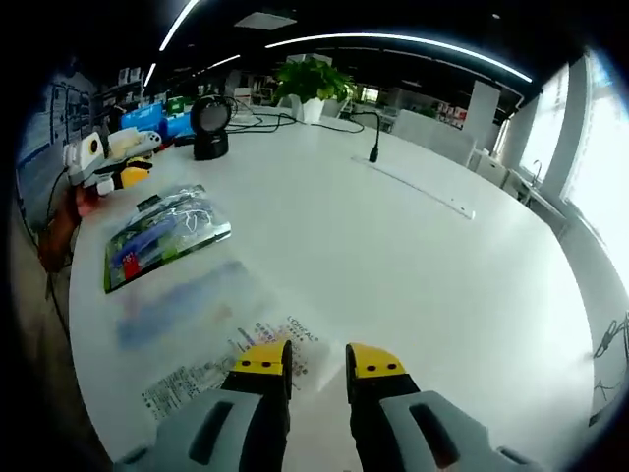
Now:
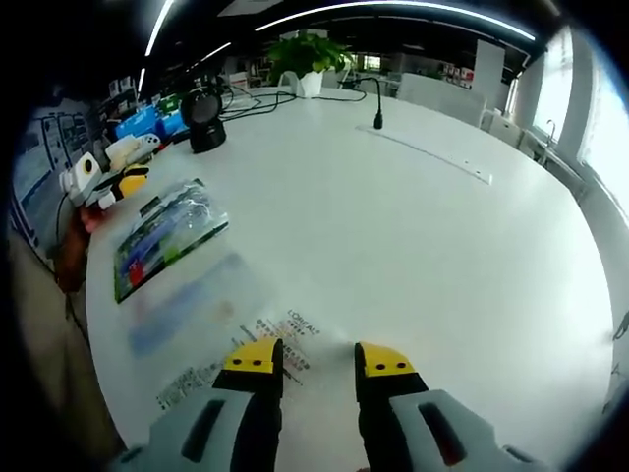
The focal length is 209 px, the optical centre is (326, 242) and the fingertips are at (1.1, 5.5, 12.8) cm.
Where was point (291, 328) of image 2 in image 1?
[290, 333]
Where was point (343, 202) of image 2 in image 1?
[338, 225]
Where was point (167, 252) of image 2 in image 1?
[166, 250]
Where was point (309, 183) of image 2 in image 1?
[306, 204]
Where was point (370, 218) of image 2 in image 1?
[362, 242]
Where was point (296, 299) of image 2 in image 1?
[294, 306]
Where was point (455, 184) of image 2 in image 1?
[440, 218]
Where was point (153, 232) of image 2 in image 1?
[152, 228]
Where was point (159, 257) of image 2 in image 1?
[157, 254]
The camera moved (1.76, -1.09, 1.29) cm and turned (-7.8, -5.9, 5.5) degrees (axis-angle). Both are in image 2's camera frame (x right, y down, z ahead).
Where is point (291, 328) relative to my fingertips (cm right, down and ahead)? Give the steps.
Match in image 1: (290, 333)
Lens distortion: small
Corrected for the turn = (290, 333) rotated by (7.8, 5.9, -5.5) degrees = (320, 302)
Disparity in x = 320 − 291 = 29 px
Pixels from centre = 320 − 326 = -6 px
Depth = (focal length × move right − pixels from centre × move ahead) / disparity = (209 × 1.76 − (-6) × 1.29) / 29 = (367.84 − (-7.74)) / 29 = 375.58 / 29 = 13.0 cm
Right of the camera ≈ -2.4 cm
Down from the camera ≈ 5.7 cm
From the fingertips = (right, down, depth) − fingertips = (-2.4, 5.7, 13.0) − (1.1, 5.5, 12.8) = (-3.5, 0.2, 0.2) cm
Between the fingers? maybe
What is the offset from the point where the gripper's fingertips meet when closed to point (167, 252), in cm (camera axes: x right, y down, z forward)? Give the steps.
Match in image 1: (166, 250)
Lens distortion: too large to triangulate
Depth ≈ 16.0 cm
Right of the camera ≈ -15.5 cm
Down from the camera ≈ 0.9 cm
From the fingertips = (right, down, depth) − fingertips = (-15.5, 0.9, 16.0) − (1.1, 5.5, 12.8) = (-16.6, -4.6, 3.2) cm
Between the fingers? no
